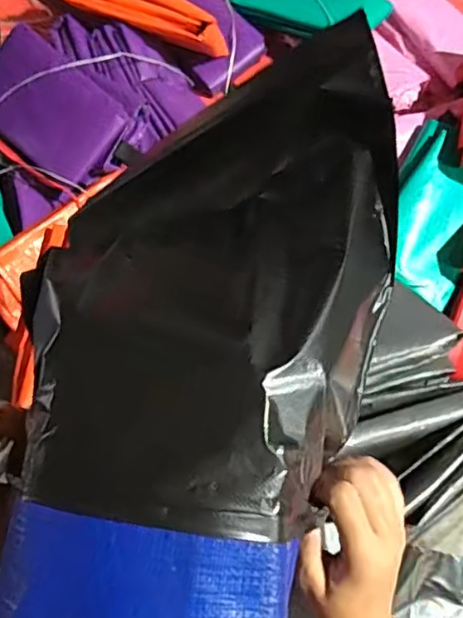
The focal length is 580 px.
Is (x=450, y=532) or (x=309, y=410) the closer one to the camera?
(x=309, y=410)

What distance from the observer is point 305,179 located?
17.33 inches

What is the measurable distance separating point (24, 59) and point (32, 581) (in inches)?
36.66

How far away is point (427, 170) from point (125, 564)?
37.15 inches

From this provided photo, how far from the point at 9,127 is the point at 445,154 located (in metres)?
0.776

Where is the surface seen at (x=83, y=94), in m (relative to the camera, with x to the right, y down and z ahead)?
(-0.245, -0.355, 0.925)

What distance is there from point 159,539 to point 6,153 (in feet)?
2.766

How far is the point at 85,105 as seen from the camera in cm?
92.8

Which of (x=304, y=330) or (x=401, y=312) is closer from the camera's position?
(x=304, y=330)

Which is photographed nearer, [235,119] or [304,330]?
[304,330]

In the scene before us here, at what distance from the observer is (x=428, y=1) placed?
50.05 inches

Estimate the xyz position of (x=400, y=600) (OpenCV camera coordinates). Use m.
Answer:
(0.233, 0.401, 0.869)

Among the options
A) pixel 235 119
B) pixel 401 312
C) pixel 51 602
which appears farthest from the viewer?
pixel 401 312

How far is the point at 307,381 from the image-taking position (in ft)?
1.064

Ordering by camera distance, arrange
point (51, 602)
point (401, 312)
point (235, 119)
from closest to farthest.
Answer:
point (51, 602), point (235, 119), point (401, 312)

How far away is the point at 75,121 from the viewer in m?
0.935

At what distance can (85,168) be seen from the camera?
95.1 cm

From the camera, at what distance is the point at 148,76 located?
3.425 feet

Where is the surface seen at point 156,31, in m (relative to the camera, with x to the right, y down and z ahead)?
(-0.144, -0.533, 1.069)

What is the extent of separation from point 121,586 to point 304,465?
114 millimetres

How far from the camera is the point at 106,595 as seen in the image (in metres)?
0.300

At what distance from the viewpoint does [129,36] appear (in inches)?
40.56

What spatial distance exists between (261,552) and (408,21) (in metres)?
1.239
